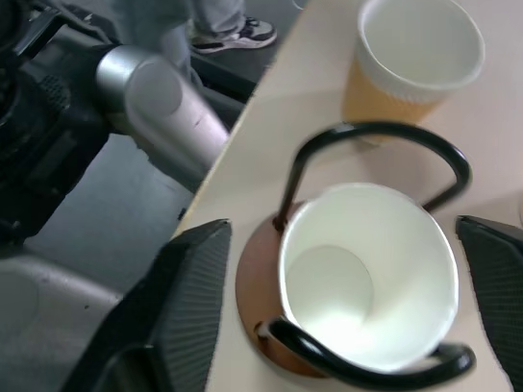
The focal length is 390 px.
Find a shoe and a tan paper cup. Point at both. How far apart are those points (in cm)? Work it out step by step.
Shoe: at (257, 34), depth ≈ 128.4 cm
Tan paper cup: at (419, 50), depth ≈ 25.7 cm
Difference across the image ≈ 47.8 cm
Depth difference = 128.4 - 25.7 = 102.7 cm
Distance = √(difference across the image² + depth difference²) = √(47.8² + 102.7²) = 113.3 cm
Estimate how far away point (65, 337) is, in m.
0.359
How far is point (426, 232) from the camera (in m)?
0.172
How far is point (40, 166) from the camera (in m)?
0.305
